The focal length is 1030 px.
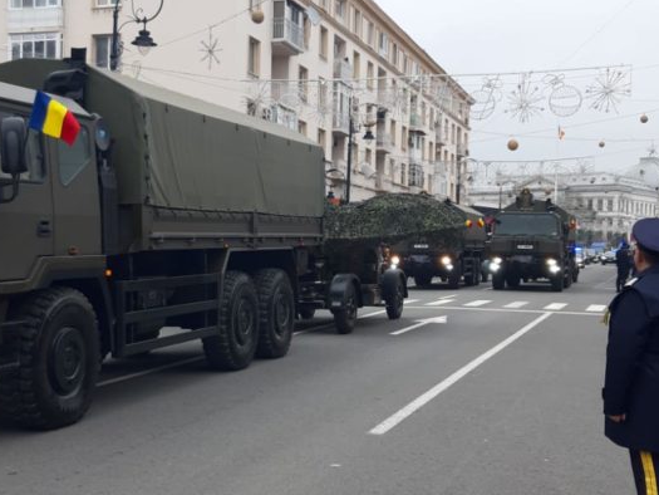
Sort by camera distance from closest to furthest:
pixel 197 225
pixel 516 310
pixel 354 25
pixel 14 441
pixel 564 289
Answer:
pixel 14 441
pixel 197 225
pixel 516 310
pixel 564 289
pixel 354 25

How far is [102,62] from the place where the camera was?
4298 cm

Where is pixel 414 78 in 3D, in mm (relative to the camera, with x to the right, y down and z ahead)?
(2824, -5616, 34570)

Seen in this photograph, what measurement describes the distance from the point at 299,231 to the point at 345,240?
9.36 feet

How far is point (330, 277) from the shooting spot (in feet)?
56.0

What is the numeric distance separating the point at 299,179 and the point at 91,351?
629 centimetres

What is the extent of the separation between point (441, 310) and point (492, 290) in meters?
11.0

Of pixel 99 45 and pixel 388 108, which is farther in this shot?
pixel 388 108

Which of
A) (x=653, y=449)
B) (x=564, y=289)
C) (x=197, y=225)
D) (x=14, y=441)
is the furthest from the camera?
(x=564, y=289)

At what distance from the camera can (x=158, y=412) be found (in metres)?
9.08

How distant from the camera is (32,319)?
25.4 feet

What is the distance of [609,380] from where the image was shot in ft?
17.1

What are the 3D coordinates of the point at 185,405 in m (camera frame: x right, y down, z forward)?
(-1.34, 1.46, 9.54)

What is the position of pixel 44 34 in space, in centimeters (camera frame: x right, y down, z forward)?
(-1238, -925, 4426)

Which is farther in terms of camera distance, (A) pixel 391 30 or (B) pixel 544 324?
(A) pixel 391 30

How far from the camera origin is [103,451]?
7.41m

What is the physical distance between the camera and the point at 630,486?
22.2ft

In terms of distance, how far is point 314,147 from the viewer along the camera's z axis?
1506cm

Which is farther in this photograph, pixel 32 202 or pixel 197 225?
pixel 197 225

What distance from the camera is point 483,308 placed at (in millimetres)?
24934

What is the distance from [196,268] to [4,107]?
12.5ft

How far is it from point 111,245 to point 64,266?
37.5 inches

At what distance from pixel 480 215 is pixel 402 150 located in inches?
1189
